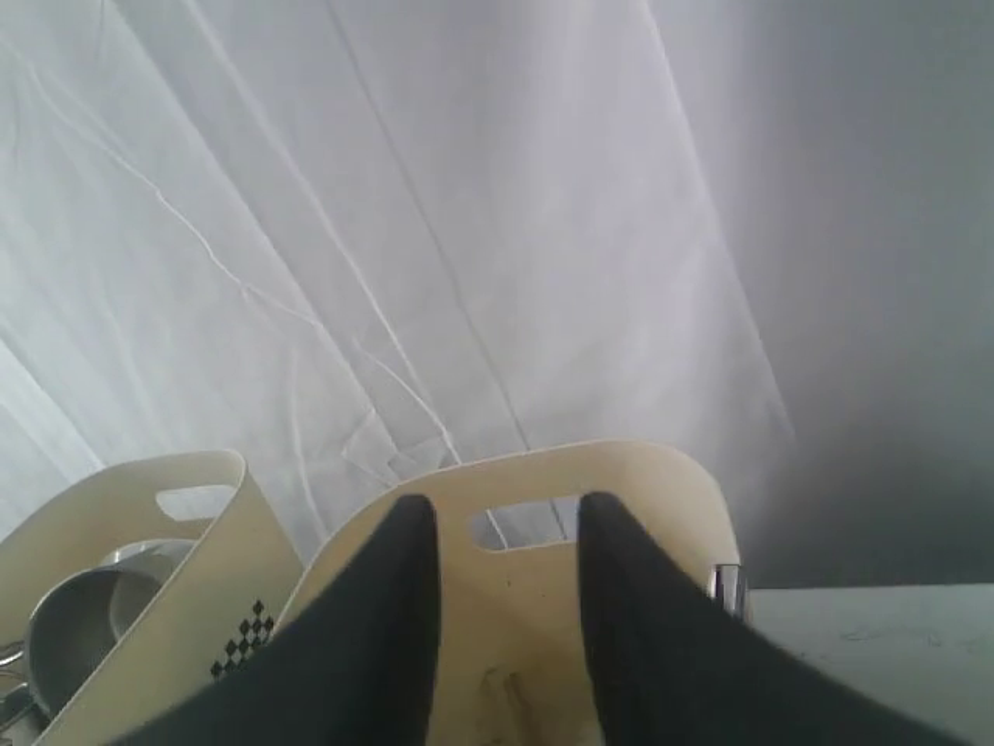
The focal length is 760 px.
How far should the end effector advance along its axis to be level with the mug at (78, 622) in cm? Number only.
25.5
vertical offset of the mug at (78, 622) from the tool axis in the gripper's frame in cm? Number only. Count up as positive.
-22.7
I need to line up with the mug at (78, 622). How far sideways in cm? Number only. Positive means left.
23.4
